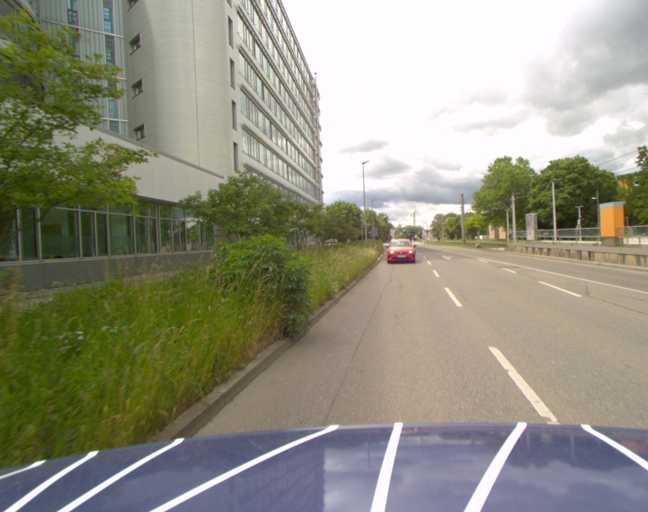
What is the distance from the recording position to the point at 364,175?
3230 centimetres

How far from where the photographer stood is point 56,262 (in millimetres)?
14731

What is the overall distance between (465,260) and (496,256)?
391 cm

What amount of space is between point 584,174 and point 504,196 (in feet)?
49.2

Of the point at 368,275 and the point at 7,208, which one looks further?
the point at 368,275

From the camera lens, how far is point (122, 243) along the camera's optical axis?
1821cm

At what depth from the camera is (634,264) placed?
12649mm

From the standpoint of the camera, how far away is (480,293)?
32.3ft

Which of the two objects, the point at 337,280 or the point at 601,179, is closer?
the point at 337,280

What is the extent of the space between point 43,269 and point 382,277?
37.6 ft

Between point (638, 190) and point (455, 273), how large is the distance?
44101 millimetres

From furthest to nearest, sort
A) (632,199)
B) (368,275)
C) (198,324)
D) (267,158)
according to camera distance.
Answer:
(632,199), (267,158), (368,275), (198,324)

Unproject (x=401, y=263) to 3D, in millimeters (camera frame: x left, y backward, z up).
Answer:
(-4854, -21881, -490)

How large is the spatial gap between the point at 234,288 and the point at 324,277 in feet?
17.1

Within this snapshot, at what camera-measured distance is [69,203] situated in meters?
4.65

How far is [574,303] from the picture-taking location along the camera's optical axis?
25.4 feet

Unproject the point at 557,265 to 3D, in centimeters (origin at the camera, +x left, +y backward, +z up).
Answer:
(-1134, -1588, -51)

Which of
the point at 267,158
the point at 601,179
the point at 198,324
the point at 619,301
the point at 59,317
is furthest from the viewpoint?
the point at 601,179

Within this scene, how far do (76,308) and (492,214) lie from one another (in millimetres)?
77077

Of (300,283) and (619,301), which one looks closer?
(300,283)

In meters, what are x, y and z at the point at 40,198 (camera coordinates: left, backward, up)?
(2.95, -4.64, 0.64)

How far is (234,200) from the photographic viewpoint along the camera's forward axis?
1304cm

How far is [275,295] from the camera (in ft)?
17.8
